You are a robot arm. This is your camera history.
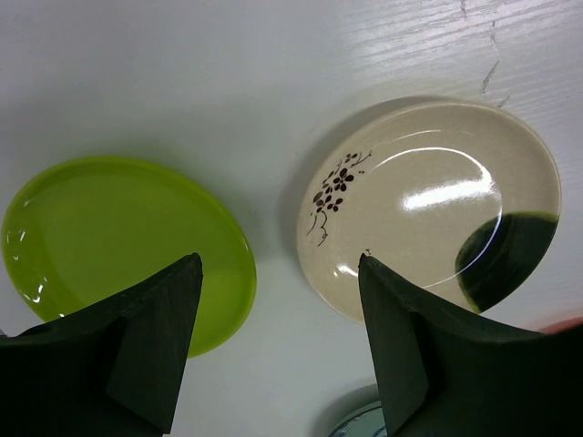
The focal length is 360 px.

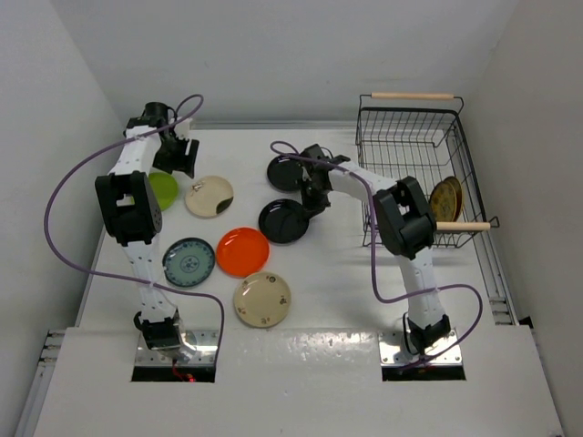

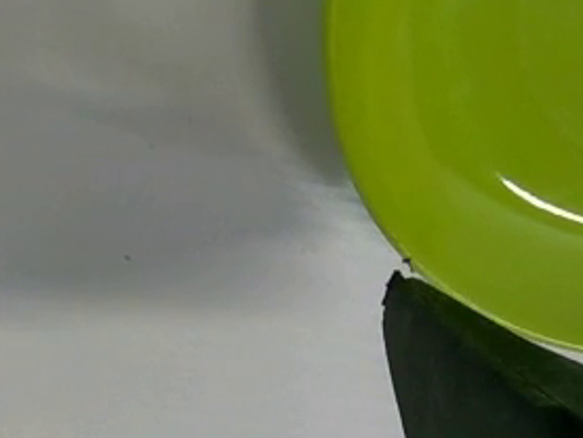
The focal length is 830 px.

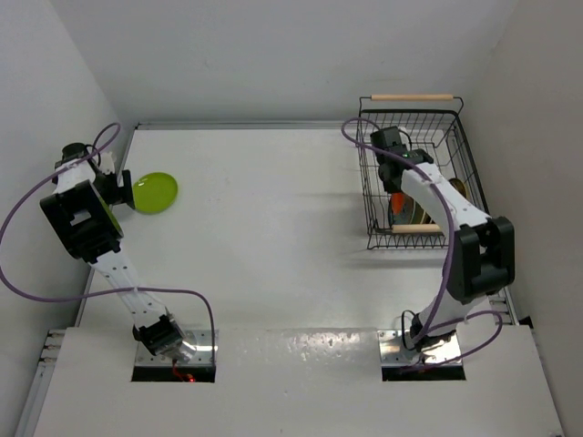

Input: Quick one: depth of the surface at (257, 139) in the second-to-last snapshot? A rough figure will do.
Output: About 0.16 metres
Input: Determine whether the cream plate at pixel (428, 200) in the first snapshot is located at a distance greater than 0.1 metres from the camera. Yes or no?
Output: Yes
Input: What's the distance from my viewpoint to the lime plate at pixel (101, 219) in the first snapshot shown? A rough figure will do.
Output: About 0.21 metres
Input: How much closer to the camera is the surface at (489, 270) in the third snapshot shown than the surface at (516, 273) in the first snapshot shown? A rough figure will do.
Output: 0.05 metres
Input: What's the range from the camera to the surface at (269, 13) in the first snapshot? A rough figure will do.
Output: About 0.17 metres
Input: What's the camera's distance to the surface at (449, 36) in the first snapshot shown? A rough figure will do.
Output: About 0.17 metres
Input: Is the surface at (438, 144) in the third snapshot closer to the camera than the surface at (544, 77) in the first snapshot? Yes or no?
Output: Yes
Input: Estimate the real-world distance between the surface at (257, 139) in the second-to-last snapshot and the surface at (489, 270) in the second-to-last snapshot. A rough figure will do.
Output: About 0.05 metres
